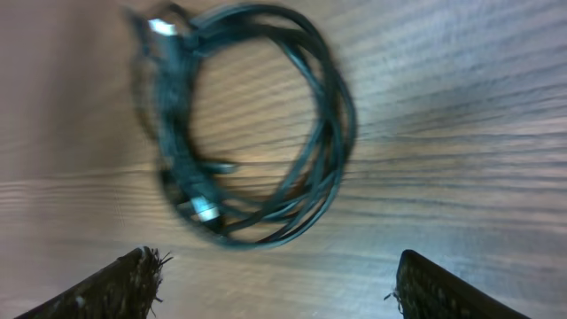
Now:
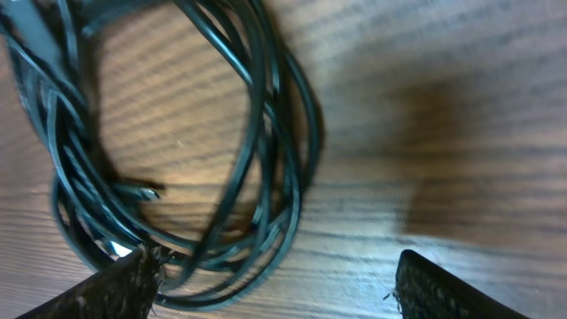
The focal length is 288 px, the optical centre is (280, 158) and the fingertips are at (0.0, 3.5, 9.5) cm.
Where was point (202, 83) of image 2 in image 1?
[275, 91]
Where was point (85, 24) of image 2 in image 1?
[194, 49]
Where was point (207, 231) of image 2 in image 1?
[269, 195]
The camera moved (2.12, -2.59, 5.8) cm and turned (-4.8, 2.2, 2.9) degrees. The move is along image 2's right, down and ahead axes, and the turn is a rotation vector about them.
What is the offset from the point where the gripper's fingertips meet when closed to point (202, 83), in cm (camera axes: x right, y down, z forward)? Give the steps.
Same point in image 1: (275, 91)
Lens distortion: small
Without the rotation = (275, 91) rotated by (4.8, -2.2, -2.9) degrees = (260, 66)
Parallax in x = 260 - 202 = 58 px
Pixels from centre = 260 - 280 = -20 px
Depth = (focal length * move right - pixels from centre * move ahead) / parallax = (288 * 2.12 - (-20) * 5.8) / 58 = (610.56 - (-116)) / 58 = 726.56 / 58 = 12.5 cm
Right of the camera = (x - centre x) * depth / focal length = (202 - 280) * 12.5 / 288 = -3.4 cm
Down from the camera = (y - centre y) * depth / focal length = (83 - 158) * 12.5 / 288 = -3.3 cm
From the fingertips = (right, down, depth) - fingertips = (-3.4, -3.3, 12.5) - (0.0, 3.5, 9.5) = (-3.4, -6.8, 3.0) cm
Would closing now pinch that exact spot? no
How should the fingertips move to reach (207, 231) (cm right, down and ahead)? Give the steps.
Same point in image 1: (269, 195)
Lens distortion: small
Without the rotation = (269, 195) rotated by (4.8, -2.2, -2.9) degrees = (259, 172)
Parallax in y = 172 - 231 = -59 px
Pixels from centre = 172 - 158 = 14 px
Depth = (focal length * move down - pixels from centre * move ahead) / parallax = (288 * (-2.59) - 14 * 5.8) / (-59) = (-745.92 - 81.2) / (-59) = -827.12 / (-59) = 14.0 cm
Right of the camera = (x - centre x) * depth / focal length = (207 - 280) * 14.0 / 288 = -3.5 cm
Down from the camera = (y - centre y) * depth / focal length = (231 - 158) * 14.0 / 288 = 3.5 cm
From the fingertips = (right, down, depth) - fingertips = (-3.5, 3.5, 14.0) - (0.0, 3.5, 9.5) = (-3.5, 0.0, 4.5) cm
Would closing now pinch that exact spot? no
